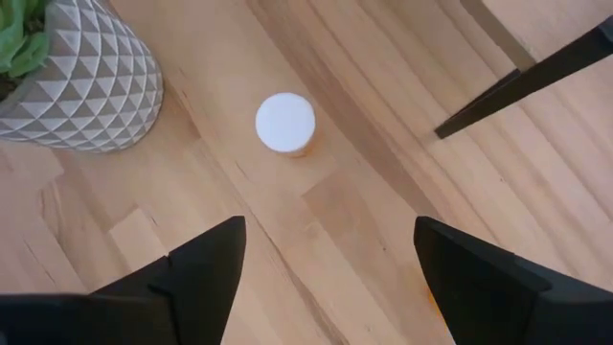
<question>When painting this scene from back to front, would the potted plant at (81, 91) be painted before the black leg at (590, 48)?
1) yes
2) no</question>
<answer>1)</answer>
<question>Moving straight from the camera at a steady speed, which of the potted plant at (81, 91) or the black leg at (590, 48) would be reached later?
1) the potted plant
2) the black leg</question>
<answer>1)</answer>
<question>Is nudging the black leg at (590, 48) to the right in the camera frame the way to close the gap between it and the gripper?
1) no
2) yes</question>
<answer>1)</answer>
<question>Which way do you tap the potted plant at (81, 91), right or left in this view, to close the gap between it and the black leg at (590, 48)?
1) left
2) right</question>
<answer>2)</answer>
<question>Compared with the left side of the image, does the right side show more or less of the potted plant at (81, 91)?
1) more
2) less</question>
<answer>2)</answer>
